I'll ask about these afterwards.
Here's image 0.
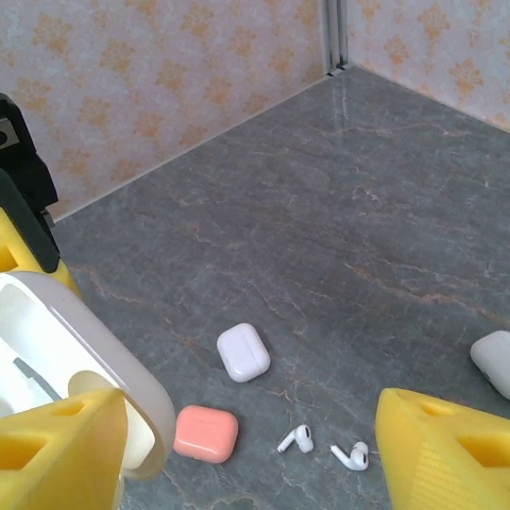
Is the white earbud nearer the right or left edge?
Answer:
right
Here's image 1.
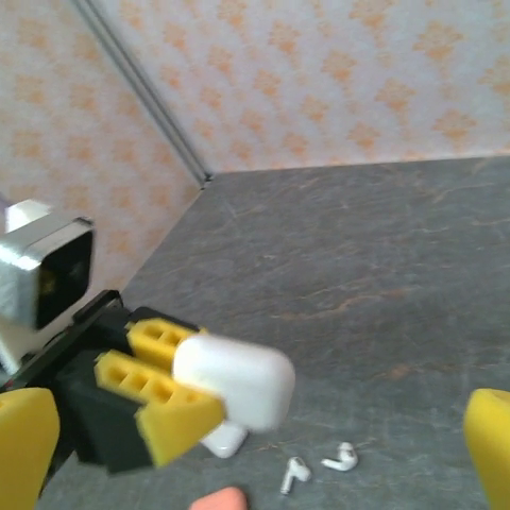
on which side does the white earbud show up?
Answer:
right
